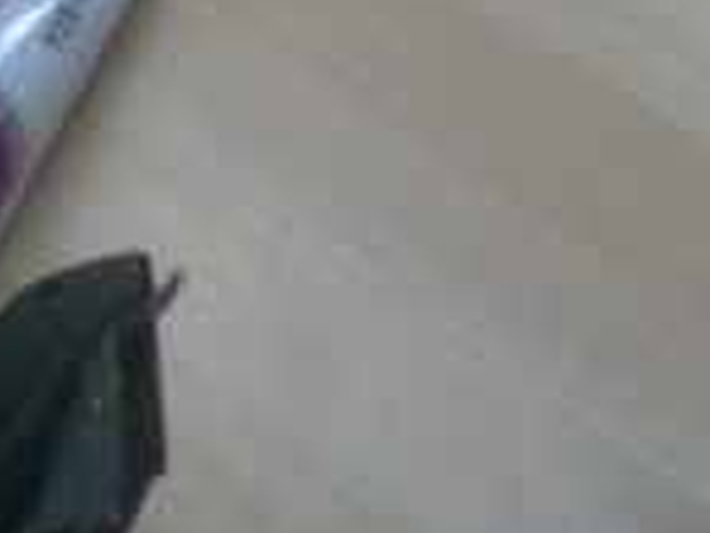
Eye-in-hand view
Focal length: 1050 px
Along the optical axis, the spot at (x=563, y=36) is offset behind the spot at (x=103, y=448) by 9 cm.
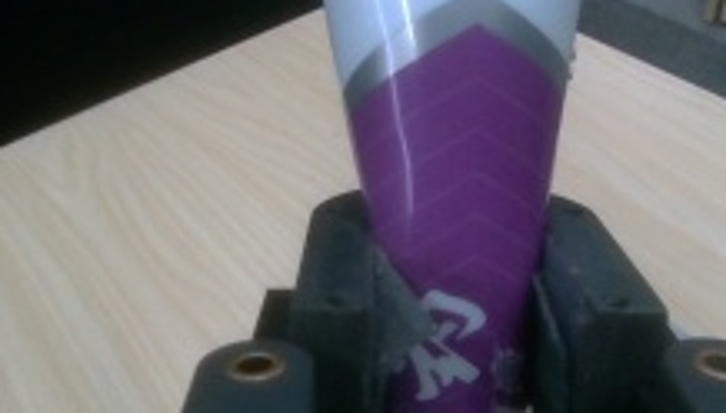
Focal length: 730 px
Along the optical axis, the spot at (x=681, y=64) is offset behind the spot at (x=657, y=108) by 113 cm.
